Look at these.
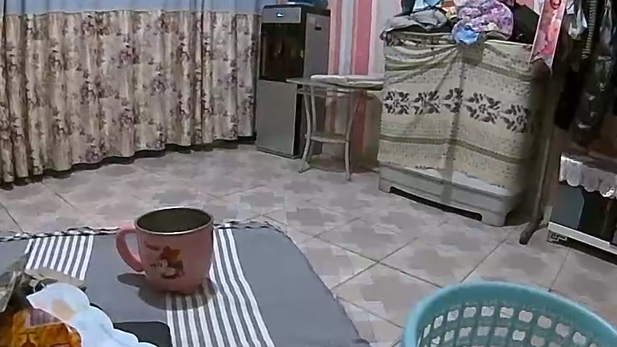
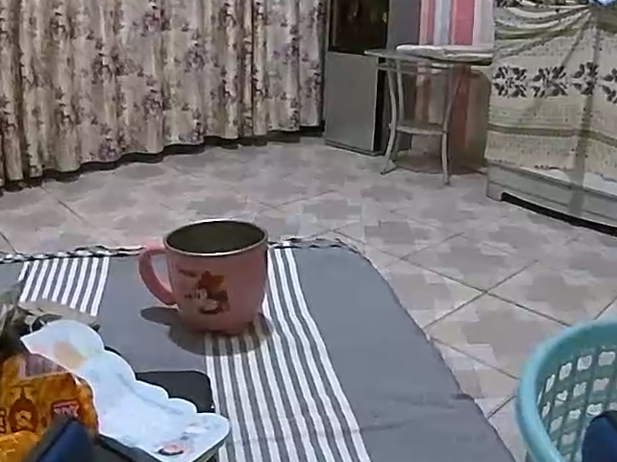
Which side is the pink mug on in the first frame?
left

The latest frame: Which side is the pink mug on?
left

